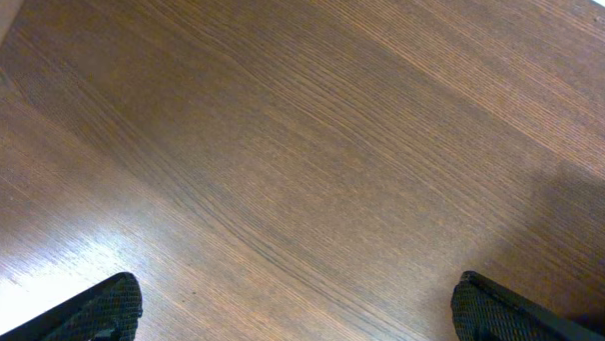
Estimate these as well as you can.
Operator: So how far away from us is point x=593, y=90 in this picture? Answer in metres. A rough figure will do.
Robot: 0.33 m
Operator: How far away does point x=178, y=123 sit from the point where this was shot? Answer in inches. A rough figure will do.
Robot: 15 in
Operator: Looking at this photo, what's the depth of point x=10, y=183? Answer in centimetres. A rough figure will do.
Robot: 40 cm
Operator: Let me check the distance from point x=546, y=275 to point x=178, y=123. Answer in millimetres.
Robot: 438 mm
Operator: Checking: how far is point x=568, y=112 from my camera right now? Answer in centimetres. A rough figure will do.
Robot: 34 cm
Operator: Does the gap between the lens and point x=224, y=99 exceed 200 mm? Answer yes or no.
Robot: yes
